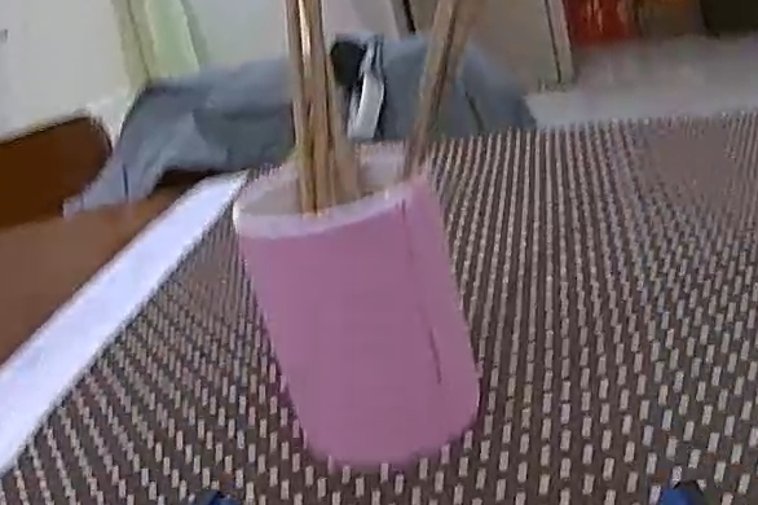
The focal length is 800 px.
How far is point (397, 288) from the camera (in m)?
0.297
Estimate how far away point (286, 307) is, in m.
0.292
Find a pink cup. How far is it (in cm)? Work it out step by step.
Pixel: (355, 286)
Edge pixels: (266, 332), (457, 288)
Span in pixels = √((457 − 266)² + (332 − 288)²) = 196 px
Actual span ≈ 7.6 cm
Depth = focal length × actual span ÷ span in pixels = 800 × 7.6 ÷ 196 = 31.0 cm
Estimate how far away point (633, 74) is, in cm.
375.1
